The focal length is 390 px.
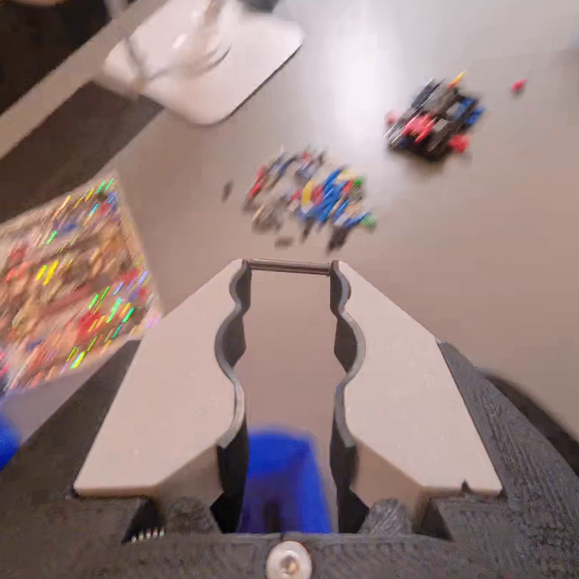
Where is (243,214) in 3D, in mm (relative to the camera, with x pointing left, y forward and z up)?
(45, 385, 72)

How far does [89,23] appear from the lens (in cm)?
174.1

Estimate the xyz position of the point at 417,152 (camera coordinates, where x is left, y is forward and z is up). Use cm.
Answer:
(-12.3, 37.6, 13.0)

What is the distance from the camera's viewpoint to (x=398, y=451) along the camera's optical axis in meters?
0.068

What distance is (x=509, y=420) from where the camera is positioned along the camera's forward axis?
74mm

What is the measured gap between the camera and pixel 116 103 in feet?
1.605

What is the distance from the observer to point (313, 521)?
0.716ft

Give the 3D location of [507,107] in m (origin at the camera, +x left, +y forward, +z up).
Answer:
(-0.214, 0.385, 0.176)

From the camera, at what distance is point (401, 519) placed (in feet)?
0.188

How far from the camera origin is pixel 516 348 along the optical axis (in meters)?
0.289

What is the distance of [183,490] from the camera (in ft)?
0.211

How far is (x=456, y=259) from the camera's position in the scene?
32.7cm

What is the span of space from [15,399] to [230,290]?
331 mm
